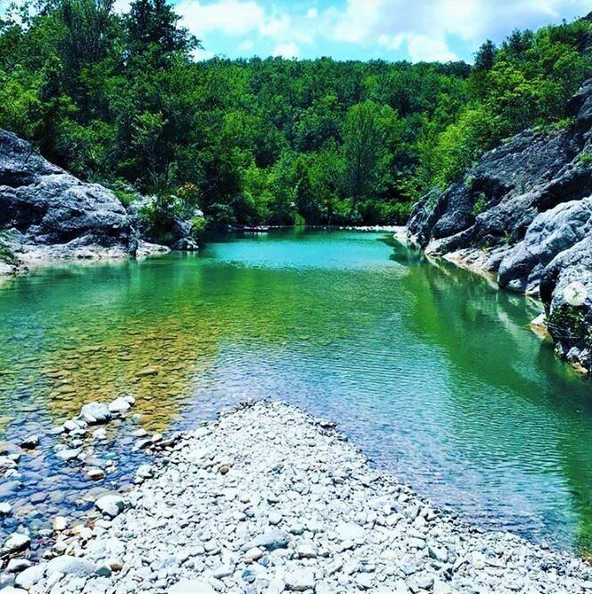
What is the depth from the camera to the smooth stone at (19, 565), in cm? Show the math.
Edge pixels: (5, 569), (31, 564)
True size parallel to the image plane: about 37.7 cm
Apparent size = sqrt((31 - 5)^2 + (569 - 564)^2) = 26 px
Focal length: about 550 px
Distance = focal length * true size / apparent size = 550 * 37.7 / 26 = 797.5 cm
